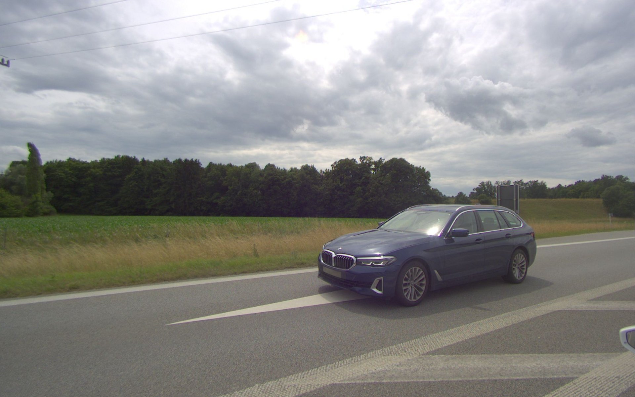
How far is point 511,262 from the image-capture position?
6.44m

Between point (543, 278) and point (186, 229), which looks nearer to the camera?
point (543, 278)

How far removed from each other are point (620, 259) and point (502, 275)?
494 cm

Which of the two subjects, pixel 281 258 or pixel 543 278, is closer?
pixel 543 278

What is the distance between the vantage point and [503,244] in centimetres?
623

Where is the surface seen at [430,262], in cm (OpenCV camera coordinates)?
(178, 95, 524)

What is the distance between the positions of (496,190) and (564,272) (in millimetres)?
13166

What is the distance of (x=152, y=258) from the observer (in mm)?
8503

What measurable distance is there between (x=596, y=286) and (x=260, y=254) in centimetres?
724

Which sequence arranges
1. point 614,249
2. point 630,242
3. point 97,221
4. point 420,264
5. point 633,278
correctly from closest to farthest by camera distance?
point 420,264
point 633,278
point 614,249
point 630,242
point 97,221

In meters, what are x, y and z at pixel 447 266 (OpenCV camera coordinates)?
(2.06, 1.02, 5.26)

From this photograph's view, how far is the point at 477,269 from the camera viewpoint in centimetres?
589

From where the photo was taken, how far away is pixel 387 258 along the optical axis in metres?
5.79

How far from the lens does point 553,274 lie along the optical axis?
22.8 feet

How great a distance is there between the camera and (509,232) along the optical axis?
646 centimetres

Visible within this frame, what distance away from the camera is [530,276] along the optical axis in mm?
6724

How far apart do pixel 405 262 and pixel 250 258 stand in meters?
4.17

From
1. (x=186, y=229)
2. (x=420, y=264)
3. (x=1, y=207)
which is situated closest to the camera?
(x=420, y=264)

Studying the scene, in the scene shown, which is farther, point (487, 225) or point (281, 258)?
point (281, 258)

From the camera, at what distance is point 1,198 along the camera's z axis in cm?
7771

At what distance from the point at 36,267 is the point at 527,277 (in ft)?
40.0

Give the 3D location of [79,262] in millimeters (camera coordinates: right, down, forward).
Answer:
(-5682, 1402, 7691)

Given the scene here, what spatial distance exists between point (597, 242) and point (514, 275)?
9.54 m
